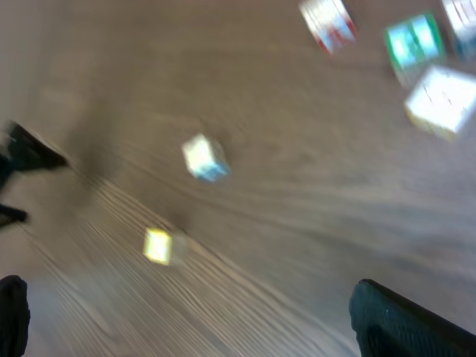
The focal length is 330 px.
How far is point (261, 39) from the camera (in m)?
0.34
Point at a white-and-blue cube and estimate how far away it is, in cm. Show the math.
Position in the image: (207, 167)
Edges: (186, 165), (222, 151)
Size in pixels = sqrt((222 - 186)^2 + (165 - 151)^2) = 39 px
Actual size: about 3.9 cm
Depth = focal length * actual size / size in pixels = 330 * 3.9 / 39 = 33.0 cm
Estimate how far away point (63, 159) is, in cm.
41.2
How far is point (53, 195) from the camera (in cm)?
56.3
